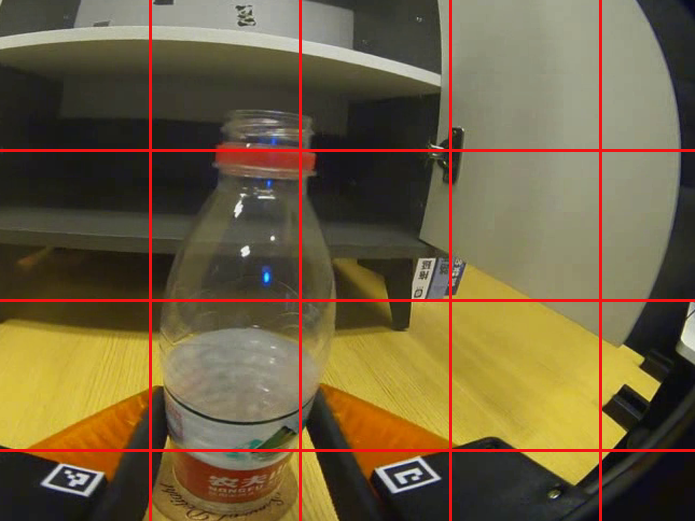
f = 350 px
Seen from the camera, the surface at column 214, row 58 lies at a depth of 27 centimeters.
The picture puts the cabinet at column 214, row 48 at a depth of 23 centimeters.
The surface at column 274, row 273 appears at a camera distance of 10 centimeters.
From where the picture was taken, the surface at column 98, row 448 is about 8 centimeters away.
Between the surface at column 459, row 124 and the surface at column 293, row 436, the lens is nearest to the surface at column 293, row 436.
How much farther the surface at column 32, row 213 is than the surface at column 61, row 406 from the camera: 5 centimeters.
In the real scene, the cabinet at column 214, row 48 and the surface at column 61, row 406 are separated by 38 centimeters, point to point.
